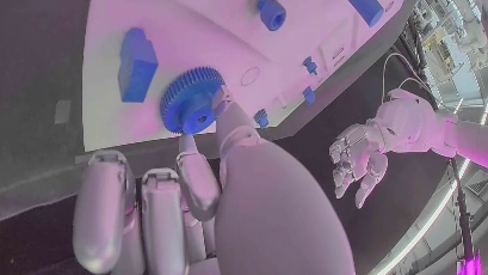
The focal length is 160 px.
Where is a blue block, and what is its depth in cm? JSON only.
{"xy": [137, 65], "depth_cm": 5.6}
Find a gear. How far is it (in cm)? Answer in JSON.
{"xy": [191, 103], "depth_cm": 11.6}
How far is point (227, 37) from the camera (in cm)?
10.2
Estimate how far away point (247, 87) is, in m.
0.18
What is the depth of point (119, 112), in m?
0.10
